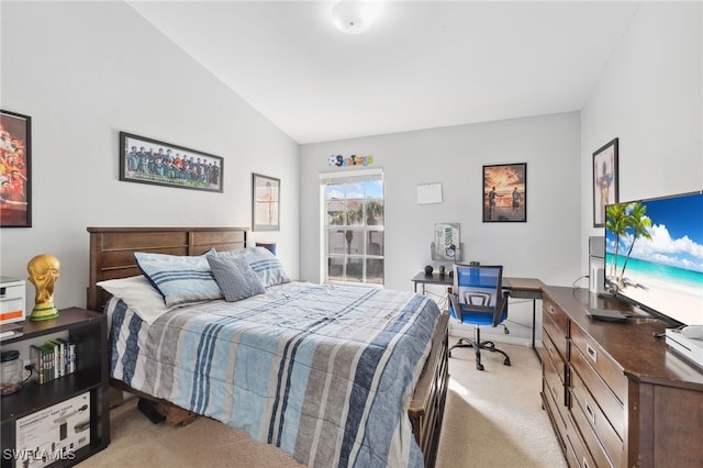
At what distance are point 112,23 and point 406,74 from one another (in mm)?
2321

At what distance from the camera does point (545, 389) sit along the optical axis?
2201 mm

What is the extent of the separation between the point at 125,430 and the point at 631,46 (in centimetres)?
412

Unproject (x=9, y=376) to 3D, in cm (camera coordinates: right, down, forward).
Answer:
(-183, 76, 163)

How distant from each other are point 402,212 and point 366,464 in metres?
3.05

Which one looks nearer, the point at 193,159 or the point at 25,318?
the point at 25,318

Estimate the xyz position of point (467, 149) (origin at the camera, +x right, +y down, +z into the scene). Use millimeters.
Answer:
(1368, -992, 3598)

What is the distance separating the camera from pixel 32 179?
187 centimetres

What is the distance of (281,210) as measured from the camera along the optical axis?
412 cm

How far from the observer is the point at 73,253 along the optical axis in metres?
2.07

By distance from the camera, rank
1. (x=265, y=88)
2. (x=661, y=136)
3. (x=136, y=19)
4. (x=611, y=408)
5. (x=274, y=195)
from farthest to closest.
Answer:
1. (x=274, y=195)
2. (x=265, y=88)
3. (x=136, y=19)
4. (x=661, y=136)
5. (x=611, y=408)

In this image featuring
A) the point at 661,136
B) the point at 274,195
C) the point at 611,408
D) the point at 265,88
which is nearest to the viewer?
the point at 611,408

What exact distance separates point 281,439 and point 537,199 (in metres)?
3.32

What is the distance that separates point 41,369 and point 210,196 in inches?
70.5

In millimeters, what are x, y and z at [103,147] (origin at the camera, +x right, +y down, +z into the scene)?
(-1813, -631, 2230)

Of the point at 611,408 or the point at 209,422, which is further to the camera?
the point at 209,422

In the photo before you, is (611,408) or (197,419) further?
(197,419)

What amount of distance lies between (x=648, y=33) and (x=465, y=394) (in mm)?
2670

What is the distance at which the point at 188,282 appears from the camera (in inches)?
84.0

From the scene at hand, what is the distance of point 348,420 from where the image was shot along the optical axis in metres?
1.25

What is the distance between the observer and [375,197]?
4.15 meters

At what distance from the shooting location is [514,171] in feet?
11.2

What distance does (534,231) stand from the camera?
11.0 feet
